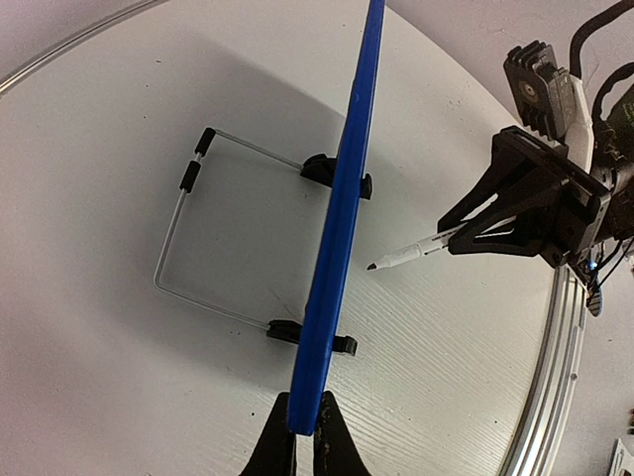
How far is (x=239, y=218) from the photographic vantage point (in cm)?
29.2

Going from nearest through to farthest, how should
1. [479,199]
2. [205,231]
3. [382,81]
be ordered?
1. [479,199]
2. [205,231]
3. [382,81]

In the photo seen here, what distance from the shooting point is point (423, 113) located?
17.64 inches

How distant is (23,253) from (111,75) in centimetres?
20.8

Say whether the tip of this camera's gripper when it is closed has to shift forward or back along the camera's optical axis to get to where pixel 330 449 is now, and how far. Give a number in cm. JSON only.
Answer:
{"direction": "back", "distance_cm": 3.0}

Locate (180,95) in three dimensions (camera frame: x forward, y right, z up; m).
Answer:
(0.317, -0.134, 0.142)

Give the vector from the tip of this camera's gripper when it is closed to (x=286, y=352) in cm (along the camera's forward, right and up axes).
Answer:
(16.9, -1.8, -4.6)

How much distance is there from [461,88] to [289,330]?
1.699 ft

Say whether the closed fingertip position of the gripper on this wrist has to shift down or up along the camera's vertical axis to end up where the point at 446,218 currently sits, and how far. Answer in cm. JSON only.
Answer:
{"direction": "up", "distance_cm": 6.0}

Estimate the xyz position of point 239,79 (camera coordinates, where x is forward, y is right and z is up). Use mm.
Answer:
(352, -79, 172)

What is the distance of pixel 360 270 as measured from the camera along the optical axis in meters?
0.316

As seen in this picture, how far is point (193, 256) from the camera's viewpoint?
0.265m

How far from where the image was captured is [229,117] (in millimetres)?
327

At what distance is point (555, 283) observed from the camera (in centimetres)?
43.5

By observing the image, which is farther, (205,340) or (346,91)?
(346,91)

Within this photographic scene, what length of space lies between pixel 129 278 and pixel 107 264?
2.2cm

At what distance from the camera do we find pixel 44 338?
0.642 ft

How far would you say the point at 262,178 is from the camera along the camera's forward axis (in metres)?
0.314

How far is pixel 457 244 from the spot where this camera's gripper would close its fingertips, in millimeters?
147

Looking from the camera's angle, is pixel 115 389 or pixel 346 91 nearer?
pixel 115 389

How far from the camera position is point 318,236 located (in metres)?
0.313

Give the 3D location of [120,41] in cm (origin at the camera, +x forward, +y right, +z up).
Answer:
(31.8, -22.6, 22.9)

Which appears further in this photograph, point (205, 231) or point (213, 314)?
point (205, 231)

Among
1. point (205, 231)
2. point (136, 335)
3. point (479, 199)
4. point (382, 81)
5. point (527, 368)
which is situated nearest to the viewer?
point (479, 199)

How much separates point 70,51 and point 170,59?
0.131m

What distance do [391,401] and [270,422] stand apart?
0.804ft

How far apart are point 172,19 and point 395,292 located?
42.9 cm
